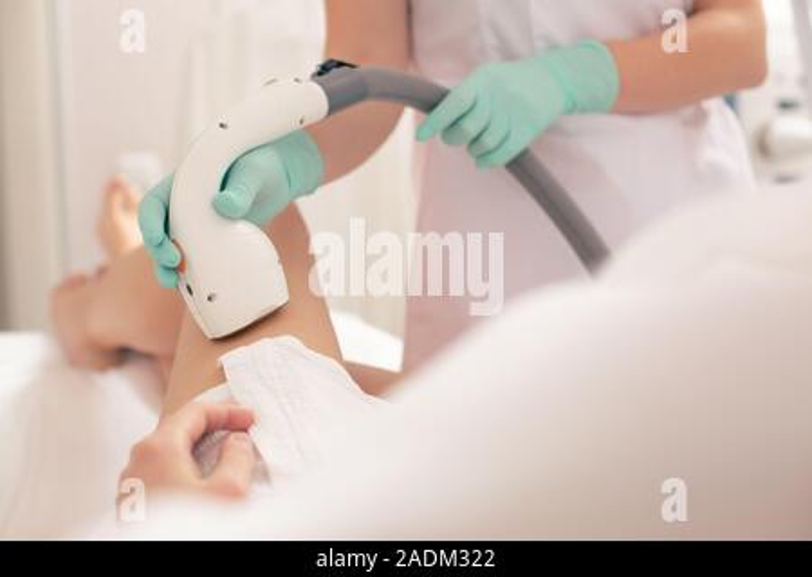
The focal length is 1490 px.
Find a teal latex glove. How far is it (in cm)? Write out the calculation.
Position in the image: (524, 101)
Endpoints: (421, 141), (616, 65)
Span in the image = √((616 − 421)² + (141 − 65)²) = 209 px
True span ≈ 19.0 cm
Distance from the camera = focal length × true span ÷ span in the image = 1490 × 19.0 ÷ 209 = 135.5 cm
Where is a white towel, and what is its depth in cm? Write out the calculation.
Position in the image: (289, 406)
Endpoints: (199, 399), (383, 406)
Span in the image = √((383 − 199)² + (406 − 399)²) = 184 px
True span ≈ 13.5 cm
Distance from the camera = focal length × true span ÷ span in the image = 1490 × 13.5 ÷ 184 = 109.3 cm
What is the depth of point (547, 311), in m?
0.94
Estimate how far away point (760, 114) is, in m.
1.40
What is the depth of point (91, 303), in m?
1.52
